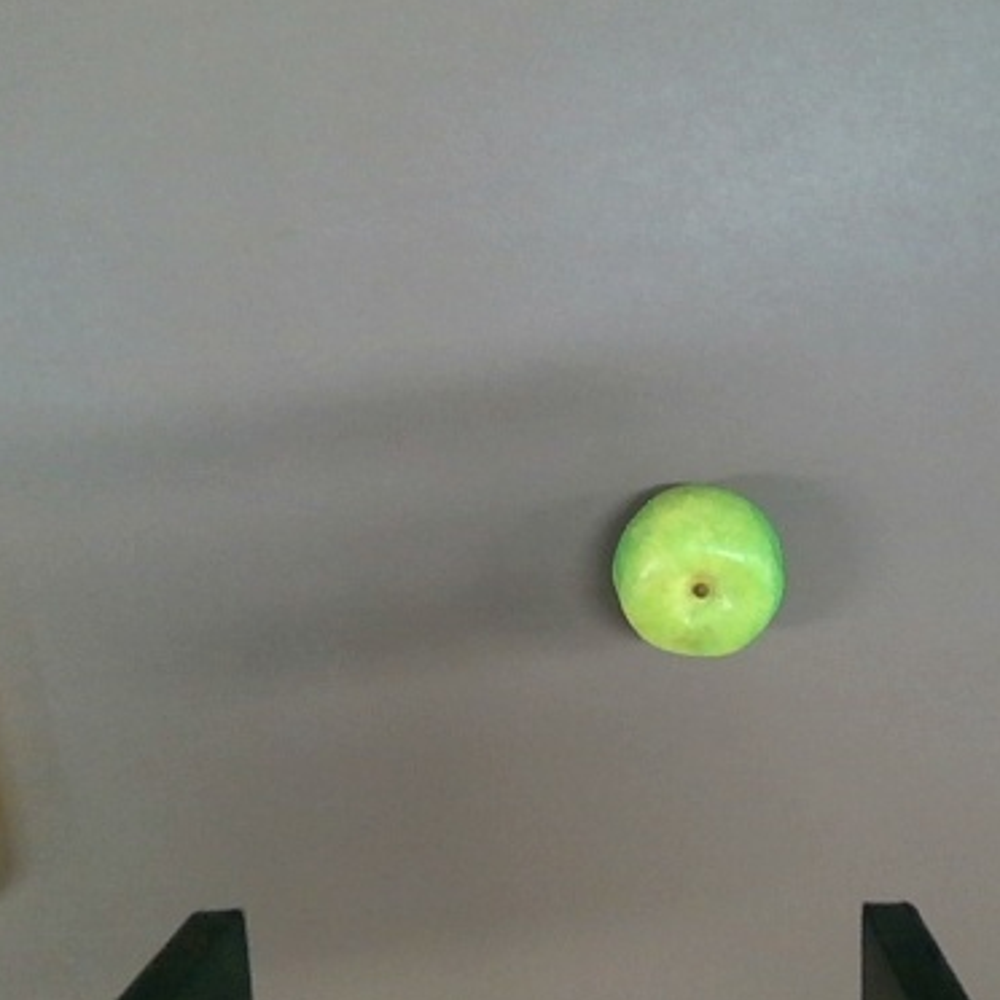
How far back from the lens is the apple? I need it in metres. -> About 0.476 m.
How far is the apple laterally from where the fingertips are? I need it in metres. -> Right: 0.048 m.
